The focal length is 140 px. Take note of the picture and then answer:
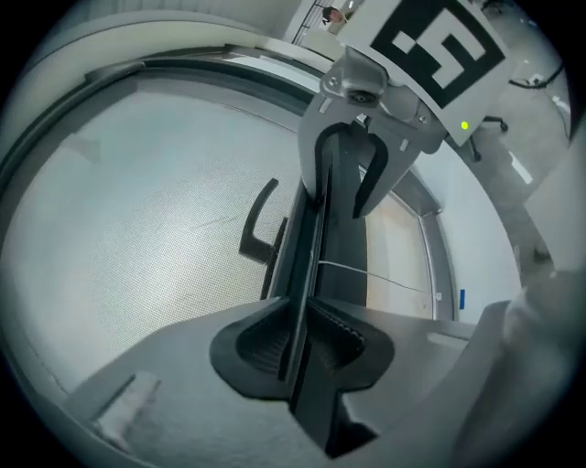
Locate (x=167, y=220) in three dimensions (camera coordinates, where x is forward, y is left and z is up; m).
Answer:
(0.148, 0.173, 0.011)

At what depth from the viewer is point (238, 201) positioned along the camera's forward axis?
20.5 cm

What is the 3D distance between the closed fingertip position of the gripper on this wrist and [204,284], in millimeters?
122

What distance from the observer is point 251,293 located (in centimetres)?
16.1

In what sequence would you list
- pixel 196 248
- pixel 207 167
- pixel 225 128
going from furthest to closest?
pixel 225 128
pixel 207 167
pixel 196 248

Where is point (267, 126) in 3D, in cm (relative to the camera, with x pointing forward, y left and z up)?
(32.5, 7.3, 28.3)

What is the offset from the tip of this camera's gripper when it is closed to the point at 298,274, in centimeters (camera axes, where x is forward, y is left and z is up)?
(0.8, 0.4, 1.3)

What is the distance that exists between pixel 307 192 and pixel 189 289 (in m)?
0.181

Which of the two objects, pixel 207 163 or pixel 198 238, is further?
pixel 207 163

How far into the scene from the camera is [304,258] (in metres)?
0.124

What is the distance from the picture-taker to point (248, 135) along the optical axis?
10.95 inches

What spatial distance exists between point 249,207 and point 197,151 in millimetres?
160

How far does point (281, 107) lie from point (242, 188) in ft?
0.954

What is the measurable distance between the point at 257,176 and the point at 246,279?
17.6 centimetres

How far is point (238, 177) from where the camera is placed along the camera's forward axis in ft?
0.729

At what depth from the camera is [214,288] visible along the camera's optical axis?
146 millimetres

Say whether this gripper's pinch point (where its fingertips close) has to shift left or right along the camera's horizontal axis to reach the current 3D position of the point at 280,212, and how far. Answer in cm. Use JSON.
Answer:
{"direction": "left", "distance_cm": 3.1}

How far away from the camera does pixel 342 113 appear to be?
0.091 m

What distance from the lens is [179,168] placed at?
18.1 cm

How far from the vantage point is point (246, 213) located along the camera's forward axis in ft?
0.664

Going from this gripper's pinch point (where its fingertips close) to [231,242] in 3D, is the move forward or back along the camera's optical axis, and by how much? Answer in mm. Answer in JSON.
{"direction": "forward", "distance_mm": 67}

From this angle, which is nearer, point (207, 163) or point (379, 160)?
point (379, 160)

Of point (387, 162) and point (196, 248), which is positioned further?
point (196, 248)

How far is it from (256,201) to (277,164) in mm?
129

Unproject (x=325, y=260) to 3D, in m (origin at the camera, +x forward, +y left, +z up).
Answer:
(0.130, -0.030, -0.030)

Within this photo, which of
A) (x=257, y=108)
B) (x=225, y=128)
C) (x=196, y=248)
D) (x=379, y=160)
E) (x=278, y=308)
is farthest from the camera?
(x=257, y=108)

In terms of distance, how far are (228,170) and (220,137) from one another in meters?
0.104
